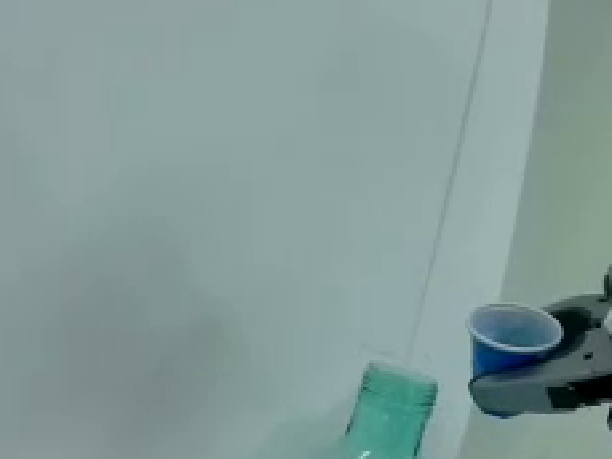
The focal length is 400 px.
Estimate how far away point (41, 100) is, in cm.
37.7
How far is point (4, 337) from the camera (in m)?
0.364
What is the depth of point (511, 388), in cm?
26.3
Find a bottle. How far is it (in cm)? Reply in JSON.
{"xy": [386, 414], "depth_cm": 30.6}
